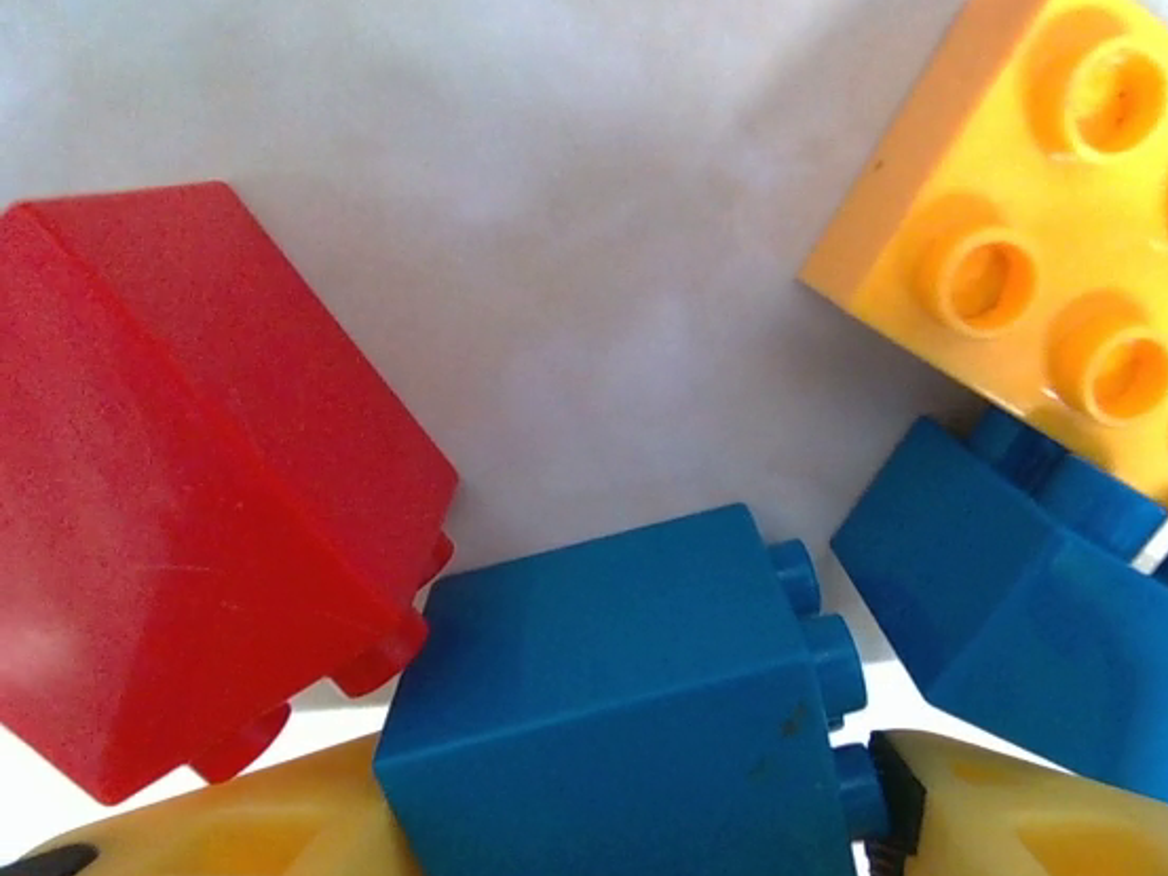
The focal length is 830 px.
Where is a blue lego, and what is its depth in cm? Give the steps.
Position in the image: (617, 784)
Edges: (394, 810), (863, 690)
Size in the image = sqrt((863 - 394)^2 + (810 - 690)^2) = 484 px
Real size ≈ 4.2 cm
Distance = focal length * real size / size in the image = 830 * 4.2 / 484 = 7.2 cm
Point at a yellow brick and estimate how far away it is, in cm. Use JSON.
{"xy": [1082, 222], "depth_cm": 7.1}
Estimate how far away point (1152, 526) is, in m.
0.07
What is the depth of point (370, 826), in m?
0.07
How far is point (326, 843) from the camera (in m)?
0.07
